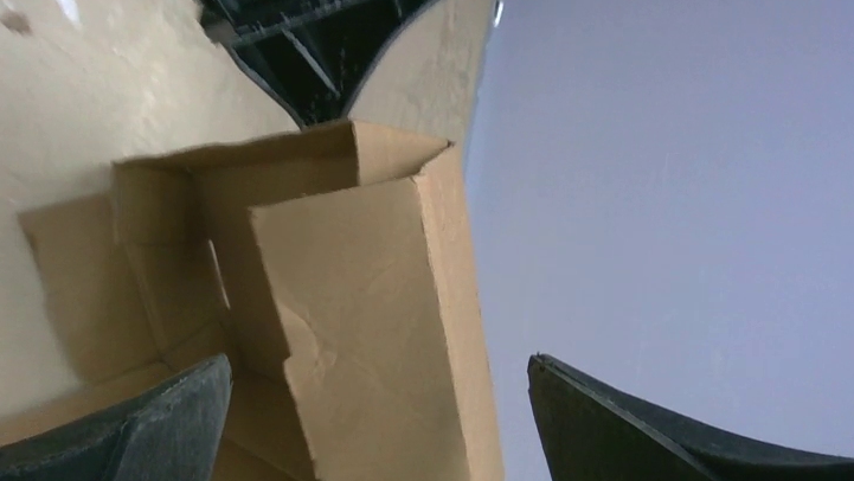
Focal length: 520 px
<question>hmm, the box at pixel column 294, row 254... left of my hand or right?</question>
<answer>left</answer>
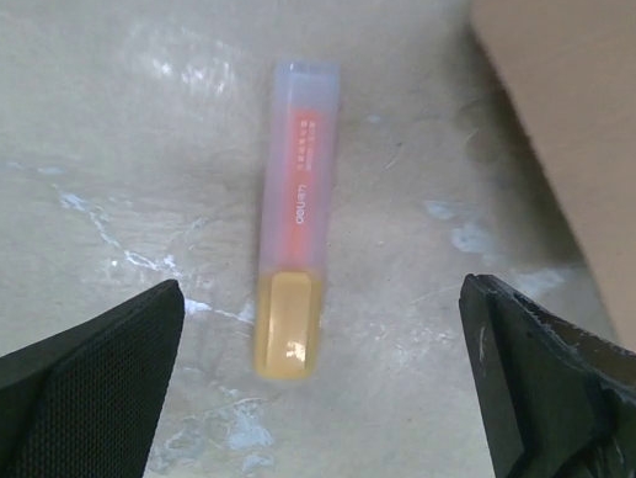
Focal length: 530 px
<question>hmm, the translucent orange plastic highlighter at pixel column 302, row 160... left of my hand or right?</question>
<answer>left</answer>
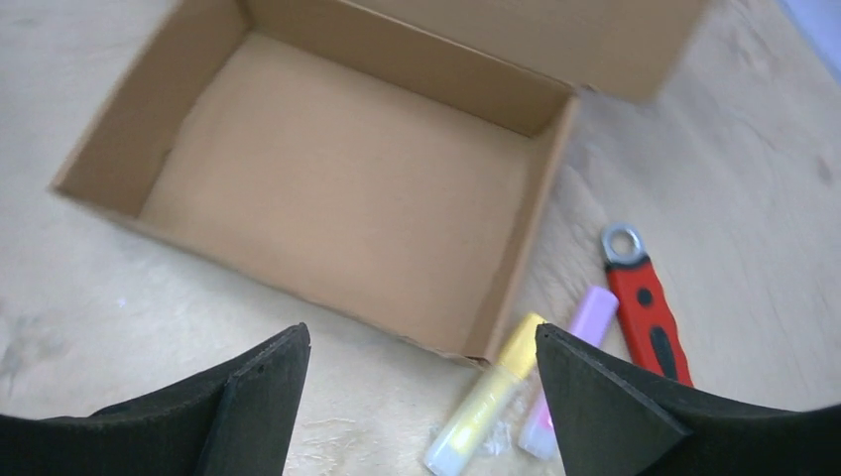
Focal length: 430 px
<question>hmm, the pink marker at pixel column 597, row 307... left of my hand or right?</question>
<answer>right</answer>
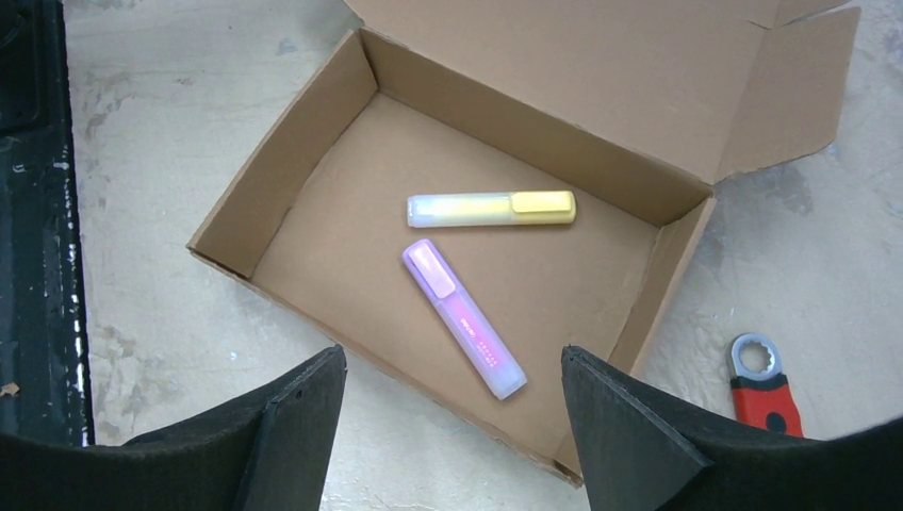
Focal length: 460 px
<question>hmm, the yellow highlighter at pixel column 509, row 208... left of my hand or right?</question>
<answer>right</answer>
